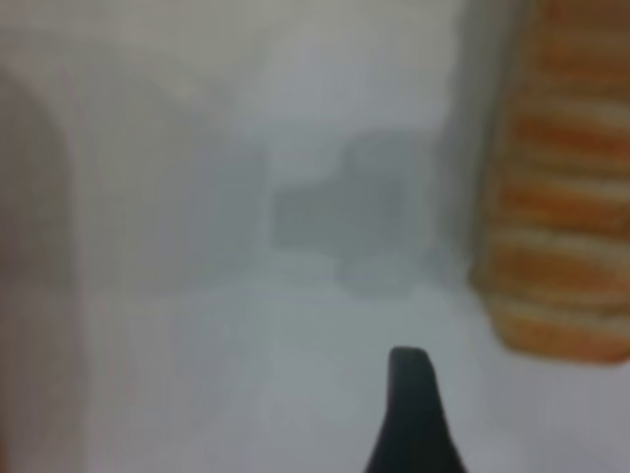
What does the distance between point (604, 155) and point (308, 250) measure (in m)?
0.095

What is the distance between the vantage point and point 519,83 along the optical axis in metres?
0.168

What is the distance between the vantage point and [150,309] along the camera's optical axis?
0.214m

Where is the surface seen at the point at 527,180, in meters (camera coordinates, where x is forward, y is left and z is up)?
(0.170, -0.061, 0.017)

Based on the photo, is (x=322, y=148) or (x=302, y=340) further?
(x=302, y=340)

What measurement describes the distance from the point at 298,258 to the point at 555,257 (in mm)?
82

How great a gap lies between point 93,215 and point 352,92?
3.78 inches

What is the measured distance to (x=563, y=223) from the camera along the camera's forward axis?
16.8 centimetres

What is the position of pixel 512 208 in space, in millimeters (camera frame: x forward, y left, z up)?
(174, -58, 10)

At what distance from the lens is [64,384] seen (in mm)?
224

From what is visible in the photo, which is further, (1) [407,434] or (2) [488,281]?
(2) [488,281]

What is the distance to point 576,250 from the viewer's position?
0.170 m

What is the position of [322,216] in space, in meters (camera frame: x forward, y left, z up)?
(0.203, -0.004, 0.009)

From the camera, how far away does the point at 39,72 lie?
18.9 centimetres

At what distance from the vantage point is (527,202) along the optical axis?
17.1cm

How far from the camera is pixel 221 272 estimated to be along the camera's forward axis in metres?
0.210

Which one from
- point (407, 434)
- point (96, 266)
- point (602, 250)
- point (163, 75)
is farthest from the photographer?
point (96, 266)

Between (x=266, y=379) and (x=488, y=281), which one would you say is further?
(x=266, y=379)

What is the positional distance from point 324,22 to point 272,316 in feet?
0.331

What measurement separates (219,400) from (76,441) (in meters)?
0.058

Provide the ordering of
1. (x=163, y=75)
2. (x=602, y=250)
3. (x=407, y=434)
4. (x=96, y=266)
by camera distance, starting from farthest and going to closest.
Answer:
(x=96, y=266)
(x=163, y=75)
(x=602, y=250)
(x=407, y=434)

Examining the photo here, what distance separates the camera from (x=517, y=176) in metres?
0.172

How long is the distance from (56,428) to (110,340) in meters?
0.044
